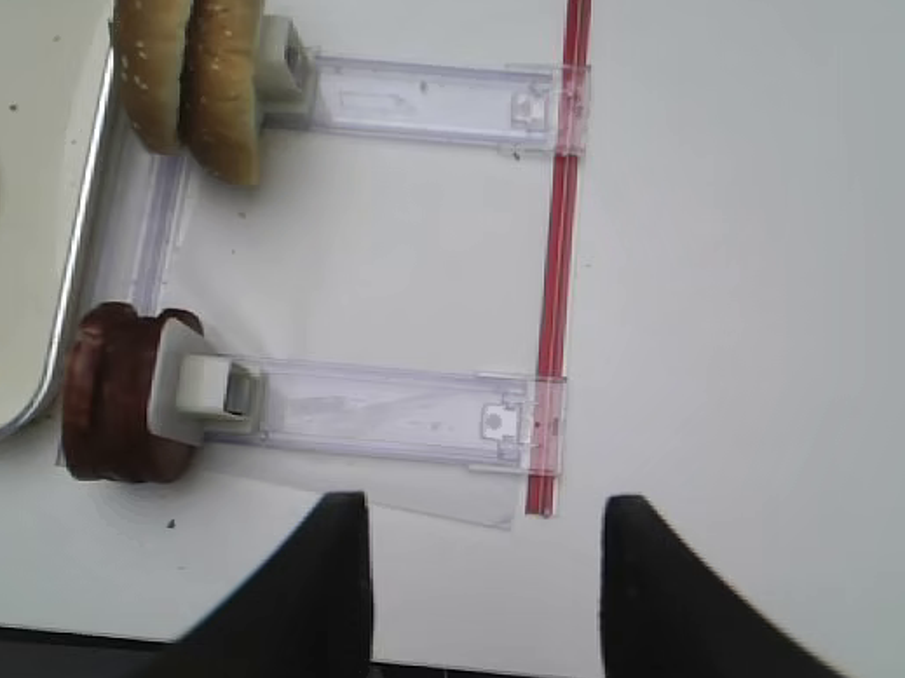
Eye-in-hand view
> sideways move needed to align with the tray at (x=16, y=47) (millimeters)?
Best guess: 198 millimeters to the left.
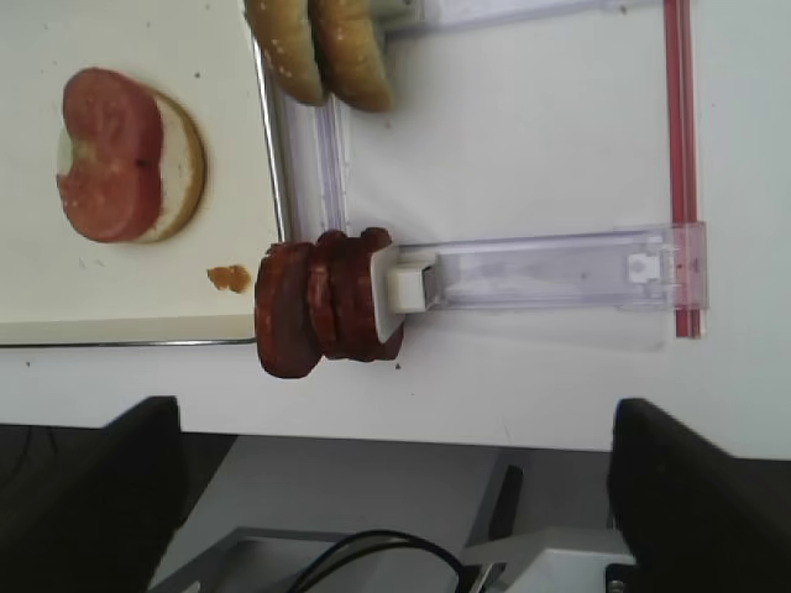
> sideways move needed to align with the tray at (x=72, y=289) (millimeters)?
Best guess: 194 millimeters to the left.
